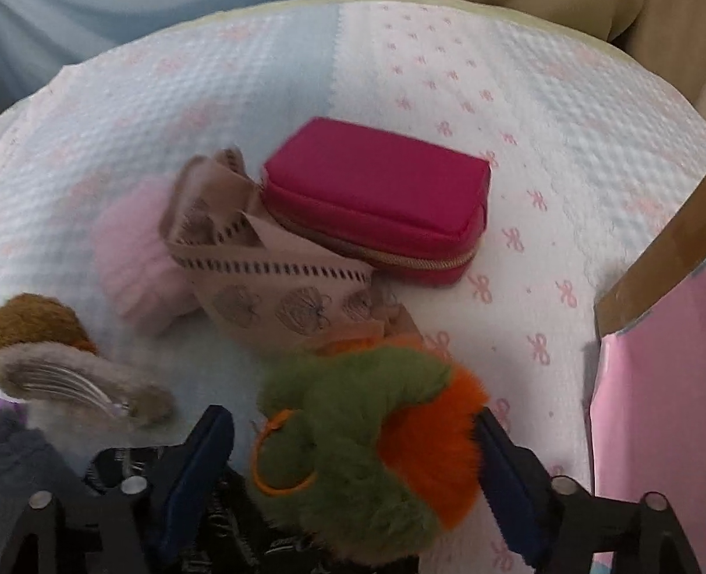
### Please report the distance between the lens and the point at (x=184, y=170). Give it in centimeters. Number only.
13.6

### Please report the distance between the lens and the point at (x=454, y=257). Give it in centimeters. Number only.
14.0

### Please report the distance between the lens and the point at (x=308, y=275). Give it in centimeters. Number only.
13.2

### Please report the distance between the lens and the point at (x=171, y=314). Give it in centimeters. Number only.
14.4

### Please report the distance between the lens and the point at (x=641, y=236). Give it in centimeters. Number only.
17.3

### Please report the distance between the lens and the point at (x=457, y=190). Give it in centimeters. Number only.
14.2

